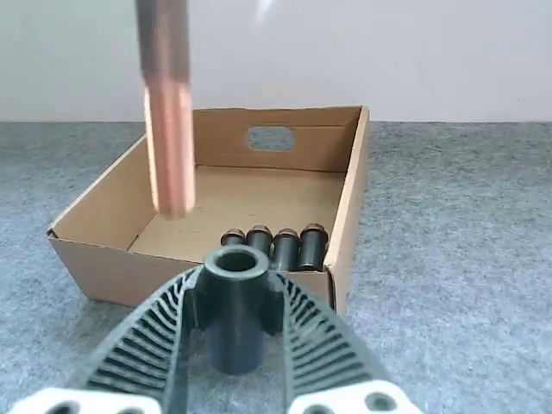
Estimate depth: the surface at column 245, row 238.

28.3 centimeters

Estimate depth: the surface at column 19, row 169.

50.5 centimeters

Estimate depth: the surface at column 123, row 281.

25.1 centimeters

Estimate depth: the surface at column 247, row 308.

10.9 centimeters

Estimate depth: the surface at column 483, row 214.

31.6 centimeters

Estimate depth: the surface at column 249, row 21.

41.2 centimeters

